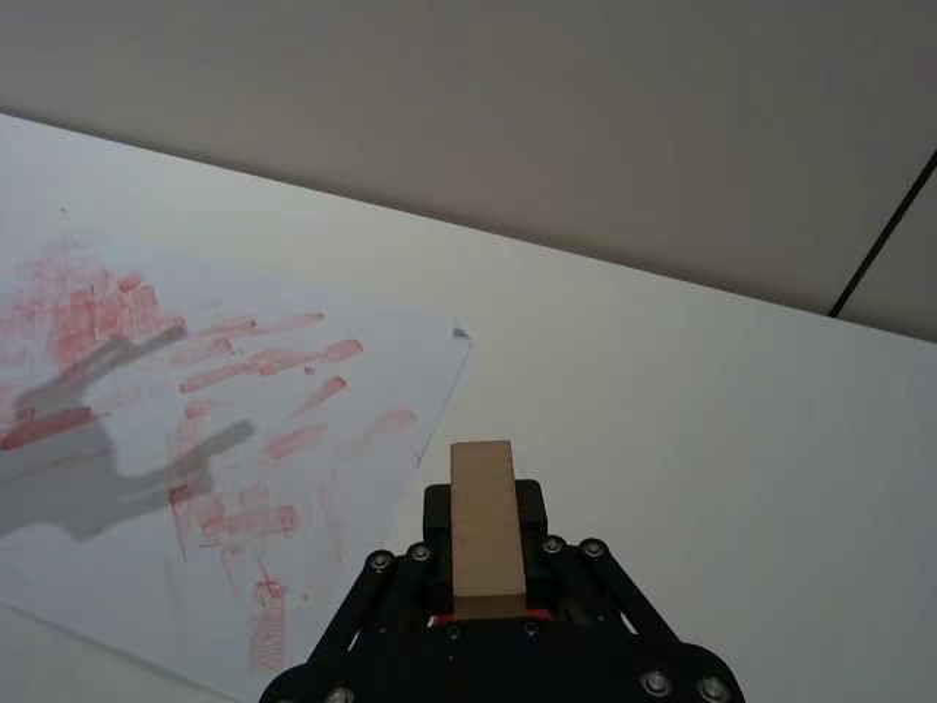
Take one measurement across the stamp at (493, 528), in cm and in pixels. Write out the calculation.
True span ≈ 1.7 cm
Edges: (451, 530), (519, 528)
Apparent span = sqrt((519 - 451)^2 + (530 - 528)^2) = 68 px
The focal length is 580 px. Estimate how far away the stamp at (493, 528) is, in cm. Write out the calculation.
Distance = focal length * true span / apparent span = 580 * 1.7 / 68 = 14.5 cm
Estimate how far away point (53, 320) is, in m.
0.333
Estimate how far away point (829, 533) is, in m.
0.261
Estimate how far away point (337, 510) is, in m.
0.262
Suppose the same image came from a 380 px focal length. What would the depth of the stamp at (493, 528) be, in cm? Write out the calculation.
Distance = focal length * true span / apparent span = 380 * 1.7 / 68 = 9.5 cm
